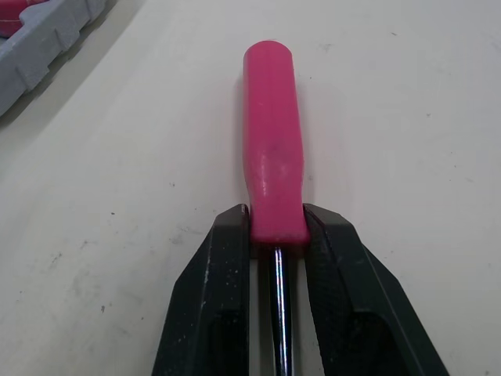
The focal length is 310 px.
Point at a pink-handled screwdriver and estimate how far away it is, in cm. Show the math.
Position in the image: (272, 140)
Endpoints: (251, 210), (302, 206)
Size in the image = √((302 - 251)² + (210 - 206)²) = 51 px
True size ≈ 1.5 cm
Distance = focal length · true size / size in the image = 310 · 1.5 / 51 = 9.1 cm
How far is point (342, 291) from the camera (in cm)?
6.2
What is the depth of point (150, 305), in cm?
8.8
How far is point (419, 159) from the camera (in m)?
0.117
